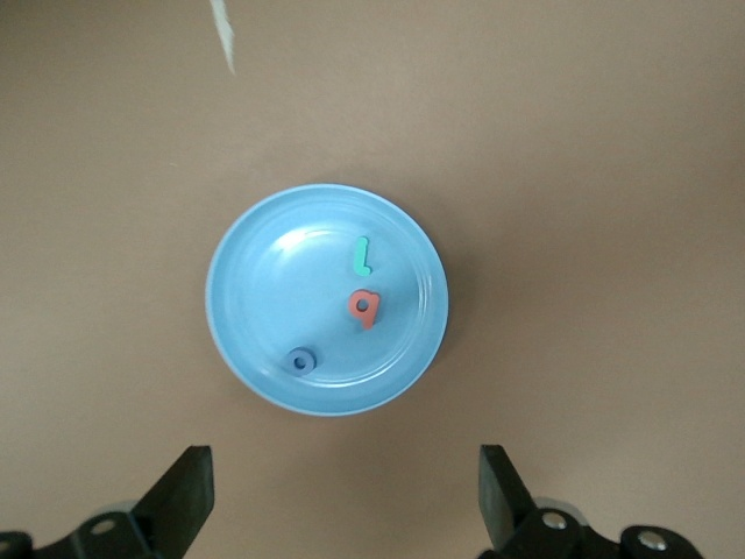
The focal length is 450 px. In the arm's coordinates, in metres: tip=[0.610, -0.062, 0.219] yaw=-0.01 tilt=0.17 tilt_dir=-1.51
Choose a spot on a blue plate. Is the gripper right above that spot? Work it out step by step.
Blue plate: pixel (327, 285)
Spot straight below the gripper: (359, 291)
Error right in the picture ≈ -0.028 m
Error up in the picture ≈ 0.004 m
Picture right, in the arm's axes = (cos(yaw), sin(yaw)) = (cos(-0.01), sin(-0.01)) = (1.000, -0.010)
Picture up, in the arm's axes = (-sin(yaw), cos(yaw)) = (0.010, 1.000)
Move = error right × picture right + error up × picture up = -0.028 × (1.000, -0.010) + 0.004 × (0.010, 1.000) = (-0.028, 0.004) m
New position = tip + move = (0.610, -0.062) + (-0.028, 0.004) = (0.582, -0.058) m
Length of the move = √((-0.028)² + 0.004²) = 0.028 m
Lined up (within 0.02 m)? 0.028 ≥ 0.02, so no
